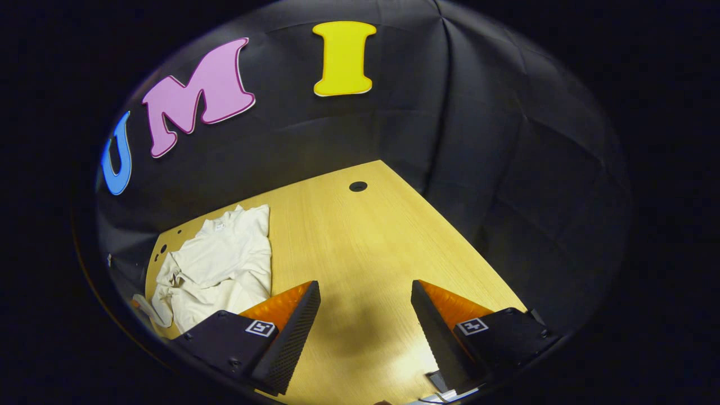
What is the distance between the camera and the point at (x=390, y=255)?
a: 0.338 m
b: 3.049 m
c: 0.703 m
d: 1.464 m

a

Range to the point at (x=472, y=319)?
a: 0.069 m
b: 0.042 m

a

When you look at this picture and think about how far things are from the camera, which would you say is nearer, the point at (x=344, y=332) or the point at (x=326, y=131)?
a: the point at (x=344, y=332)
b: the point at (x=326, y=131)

a

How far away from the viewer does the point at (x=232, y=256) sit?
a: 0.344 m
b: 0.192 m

a

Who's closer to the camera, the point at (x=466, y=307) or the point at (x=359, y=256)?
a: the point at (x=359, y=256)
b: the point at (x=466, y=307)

b

